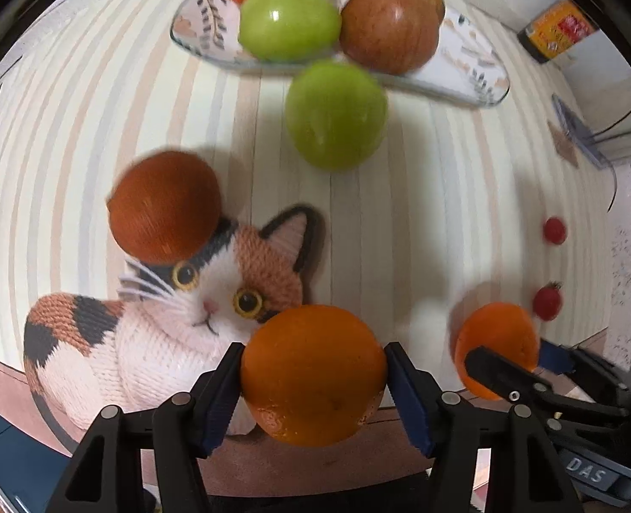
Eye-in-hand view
In this photo, does the point at 452,161 lie less than 0.3 meters from the point the shot was taken from? yes
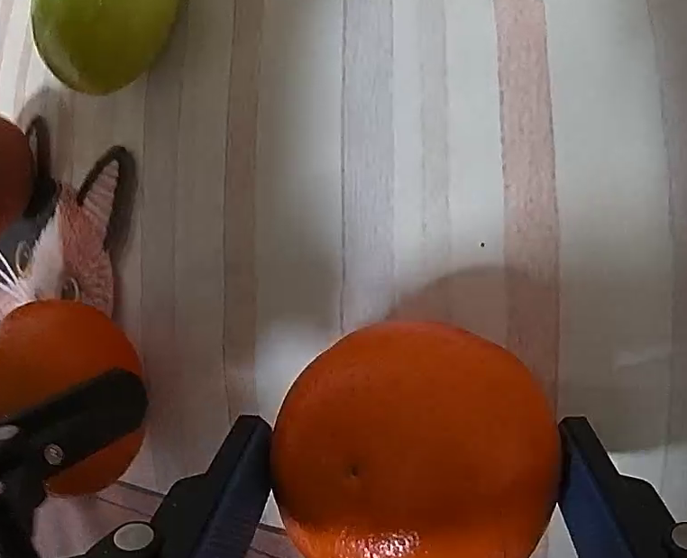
In this photo, does the point at 0,544 lie less than 0.16 meters from the point the shot was taken from? yes
